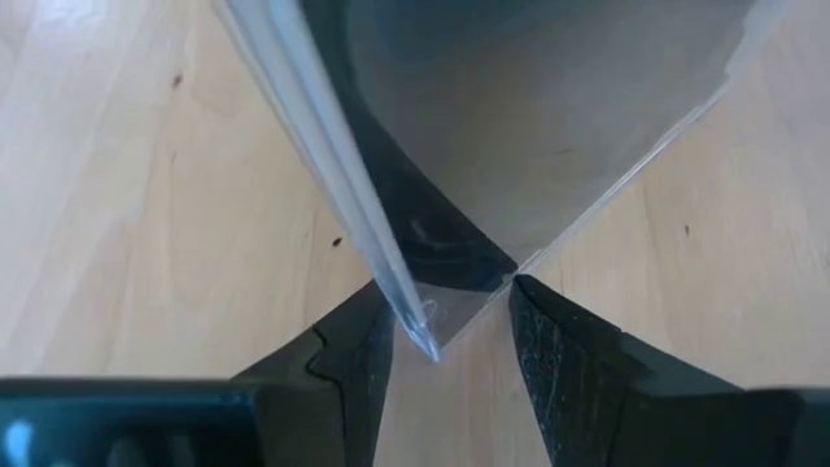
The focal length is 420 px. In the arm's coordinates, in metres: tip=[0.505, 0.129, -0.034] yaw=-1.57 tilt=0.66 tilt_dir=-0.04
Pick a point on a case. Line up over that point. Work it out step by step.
Case: pixel (435, 318)
Spot straight below the gripper: (452, 305)
Gap right in the picture ≈ -0.005 m
Gap up in the picture ≈ -0.003 m
Picture right, in the arm's axes = (cos(yaw), sin(yaw)) = (cos(-1.57), sin(-1.57)) = (0.001, -1.000)
Picture up, in the arm's axes = (-sin(yaw), cos(yaw)) = (1.000, 0.001)
Move = gap right · picture right + gap up · picture up = -0.005 · (0.001, -1.000) + (-0.003) · (1.000, 0.001) = (-0.003, 0.005) m
Target = tip + move = (0.505, 0.129) + (-0.003, 0.005) = (0.502, 0.134) m
Distance to move = √((-0.003)² + 0.005²) = 0.006 m
Lined up before the move (within 0.02 m)? 0.006 < 0.02, so yes
